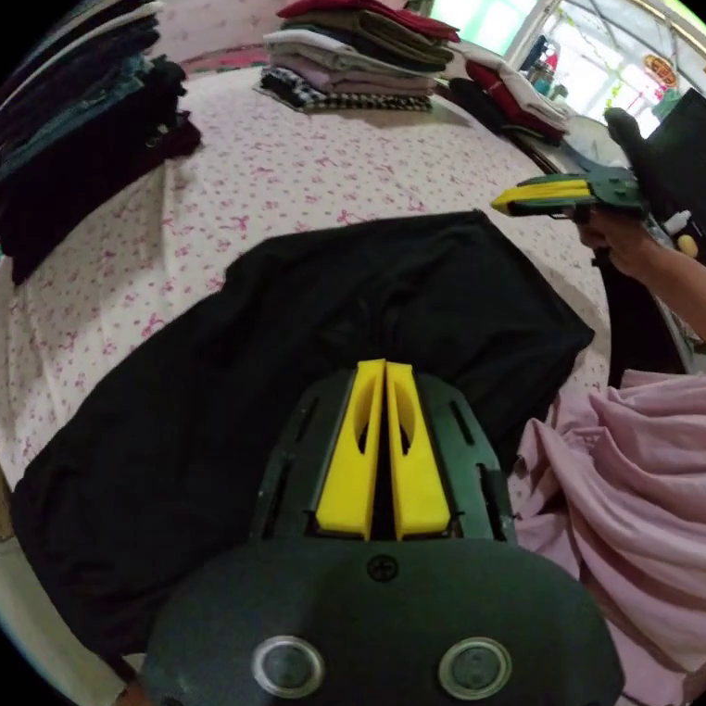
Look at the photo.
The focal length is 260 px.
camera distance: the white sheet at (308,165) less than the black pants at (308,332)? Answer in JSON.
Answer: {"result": false}
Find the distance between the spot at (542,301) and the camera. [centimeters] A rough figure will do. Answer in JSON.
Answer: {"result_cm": 33}
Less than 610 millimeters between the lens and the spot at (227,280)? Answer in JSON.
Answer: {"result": true}
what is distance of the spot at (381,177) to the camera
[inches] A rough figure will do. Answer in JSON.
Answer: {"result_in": 15}
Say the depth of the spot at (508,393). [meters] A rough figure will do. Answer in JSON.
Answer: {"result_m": 0.26}
